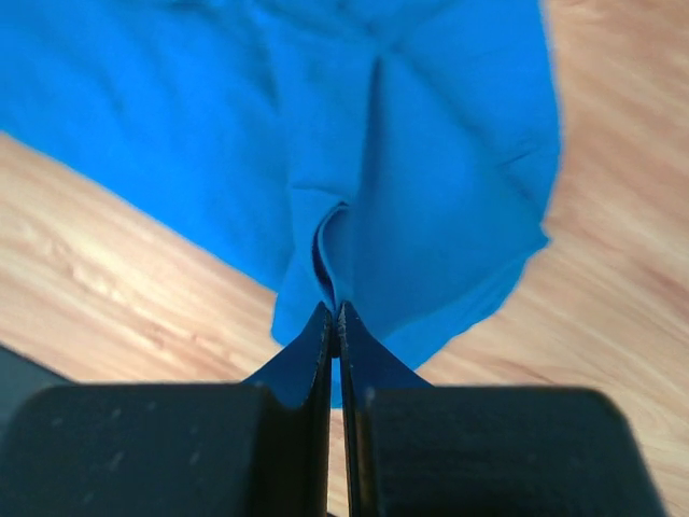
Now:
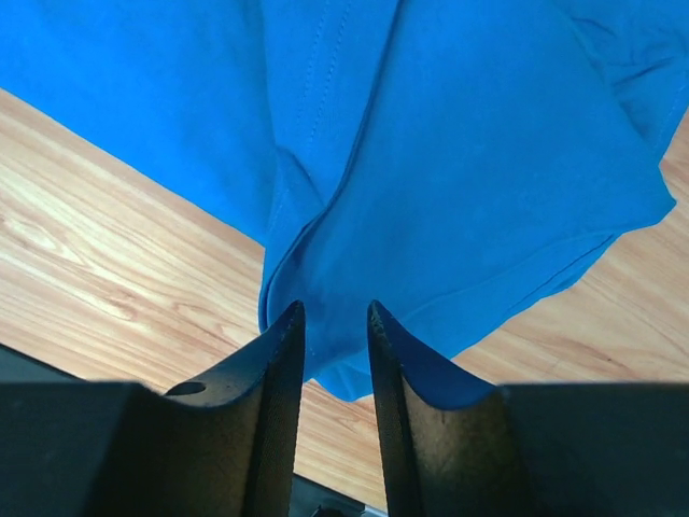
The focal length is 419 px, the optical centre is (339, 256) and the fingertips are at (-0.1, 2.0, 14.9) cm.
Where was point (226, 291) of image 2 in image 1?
[233, 324]
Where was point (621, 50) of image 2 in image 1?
[503, 144]
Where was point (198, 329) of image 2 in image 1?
[210, 356]
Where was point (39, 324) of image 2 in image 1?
[88, 355]
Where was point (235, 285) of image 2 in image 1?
[240, 320]
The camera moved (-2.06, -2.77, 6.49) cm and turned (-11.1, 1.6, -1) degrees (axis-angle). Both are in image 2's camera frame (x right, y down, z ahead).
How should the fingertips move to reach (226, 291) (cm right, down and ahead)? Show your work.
Same point in image 1: (233, 324)
Lens distortion: small
Corrected for the turn = (233, 324) rotated by (11.1, -1.6, 1) degrees = (221, 240)
Parallax in y = 240 - 291 = -51 px
Pixels from centre = 240 - 256 = -16 px
Depth = (focal length * move down - pixels from centre * move ahead) / parallax = (419 * (-2.77) - (-16) * 6.49) / (-51) = (-1160.63 - (-103.84)) / (-51) = -1056.79 / (-51) = 20.7 cm
Right of the camera = (x - centre x) * depth / focal length = (226 - 339) * 20.7 / 419 = -5.6 cm
Down from the camera = (y - centre y) * depth / focal length = (291 - 256) * 20.7 / 419 = 1.7 cm
From the fingertips = (right, down, depth) - fingertips = (-5.6, 1.7, 20.7) - (-0.1, 2.0, 14.9) = (-5.5, -0.3, 5.8) cm
Would closing now pinch that exact spot? no
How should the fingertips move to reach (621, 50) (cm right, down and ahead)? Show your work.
Same point in image 1: (503, 144)
Lens distortion: small
Corrected for the turn = (503, 144) rotated by (11.1, -1.6, 1) degrees = (504, 56)
Parallax in x = 504 - 621 = -117 px
Pixels from centre = 504 - 339 = 165 px
Depth = (focal length * move right - pixels from centre * move ahead) / parallax = (419 * (-2.06) - 165 * 6.49) / (-117) = (-863.14 - 1070.85) / (-117) = -1933.99 / (-117) = 16.5 cm
Right of the camera: about 11.3 cm
Down from the camera: about -8.3 cm
From the fingertips = (right, down, depth) - fingertips = (11.3, -8.3, 16.5) - (-0.1, 2.0, 14.9) = (11.4, -10.3, 1.6) cm
Would closing now pinch that exact spot? no
